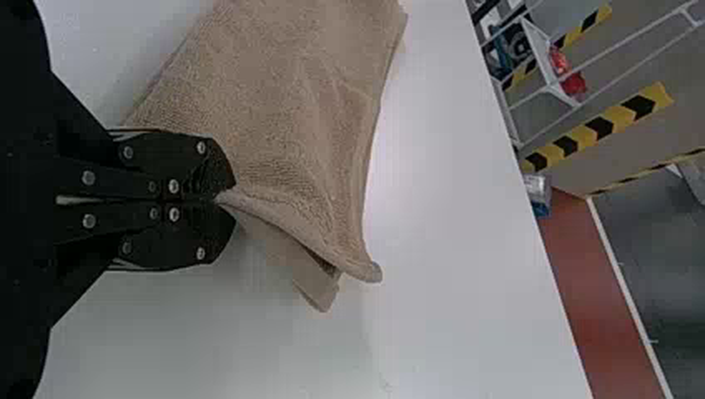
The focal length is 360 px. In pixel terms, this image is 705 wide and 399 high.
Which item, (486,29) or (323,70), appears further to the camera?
(486,29)

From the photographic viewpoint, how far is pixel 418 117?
398 mm

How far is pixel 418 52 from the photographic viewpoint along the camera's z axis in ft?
1.522

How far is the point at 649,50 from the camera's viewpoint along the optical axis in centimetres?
182.1

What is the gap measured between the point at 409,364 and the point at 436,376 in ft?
0.084

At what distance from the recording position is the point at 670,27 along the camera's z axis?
1766 millimetres

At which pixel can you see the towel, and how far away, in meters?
(283, 108), 0.275 meters

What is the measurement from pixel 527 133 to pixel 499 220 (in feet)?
7.036

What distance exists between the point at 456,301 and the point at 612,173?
2.591 meters

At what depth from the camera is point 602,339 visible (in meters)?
1.974

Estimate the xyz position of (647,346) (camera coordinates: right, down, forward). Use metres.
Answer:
(1.776, 0.912, 2.193)

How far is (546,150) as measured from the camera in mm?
2170

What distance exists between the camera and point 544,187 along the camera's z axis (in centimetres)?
206.5

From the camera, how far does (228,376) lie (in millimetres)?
191

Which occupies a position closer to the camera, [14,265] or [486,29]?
[14,265]

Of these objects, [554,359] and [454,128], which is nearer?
[554,359]

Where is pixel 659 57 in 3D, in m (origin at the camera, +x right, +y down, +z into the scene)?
(1.483, -0.692, 1.761)

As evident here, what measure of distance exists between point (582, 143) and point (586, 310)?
36.95 inches
